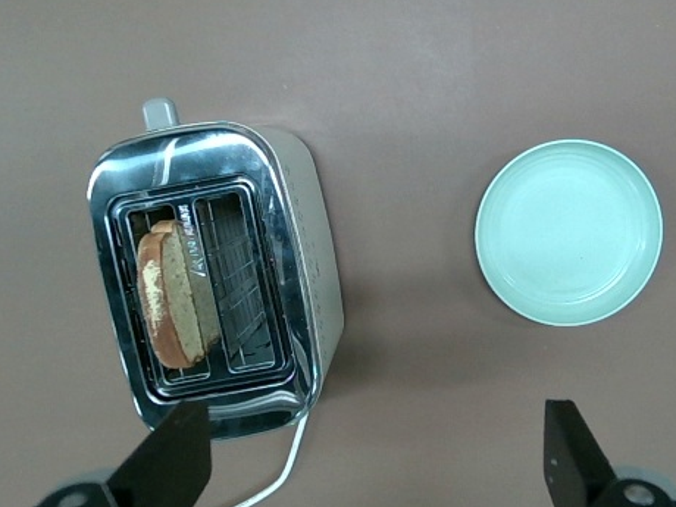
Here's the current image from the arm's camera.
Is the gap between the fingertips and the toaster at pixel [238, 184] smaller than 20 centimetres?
no

